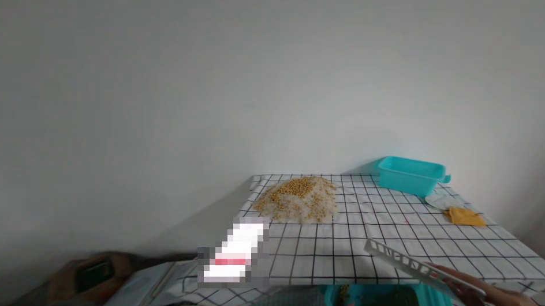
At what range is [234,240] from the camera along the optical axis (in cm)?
41.8

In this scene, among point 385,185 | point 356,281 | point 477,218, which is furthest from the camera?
point 385,185

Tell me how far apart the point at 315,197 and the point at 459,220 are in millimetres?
378

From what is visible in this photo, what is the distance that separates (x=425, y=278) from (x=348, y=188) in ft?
1.218

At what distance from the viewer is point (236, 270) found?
0.345 metres

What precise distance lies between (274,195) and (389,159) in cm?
41.8

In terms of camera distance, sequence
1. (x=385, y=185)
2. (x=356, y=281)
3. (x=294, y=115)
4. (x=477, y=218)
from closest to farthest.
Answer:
(x=356, y=281) → (x=477, y=218) → (x=385, y=185) → (x=294, y=115)

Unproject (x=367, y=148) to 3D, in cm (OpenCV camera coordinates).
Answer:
(33.8, -2.5, 60.4)

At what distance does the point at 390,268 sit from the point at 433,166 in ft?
1.360

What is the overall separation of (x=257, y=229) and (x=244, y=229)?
27mm

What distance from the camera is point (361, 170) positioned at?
2.077 feet

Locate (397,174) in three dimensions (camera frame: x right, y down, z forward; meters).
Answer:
(0.377, 0.088, 0.477)

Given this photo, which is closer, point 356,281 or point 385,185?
point 356,281

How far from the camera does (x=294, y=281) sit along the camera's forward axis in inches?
11.98

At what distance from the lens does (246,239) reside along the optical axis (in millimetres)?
421

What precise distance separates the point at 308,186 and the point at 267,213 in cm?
15.5

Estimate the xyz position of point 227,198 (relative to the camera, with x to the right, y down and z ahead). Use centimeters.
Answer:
(-17.9, 25.8, 85.4)

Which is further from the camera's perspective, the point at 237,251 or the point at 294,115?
the point at 294,115

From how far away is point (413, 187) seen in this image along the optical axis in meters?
0.453

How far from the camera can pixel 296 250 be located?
1.179 feet

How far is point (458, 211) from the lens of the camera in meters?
0.346

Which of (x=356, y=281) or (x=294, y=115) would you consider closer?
(x=356, y=281)

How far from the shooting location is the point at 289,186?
58.1 cm
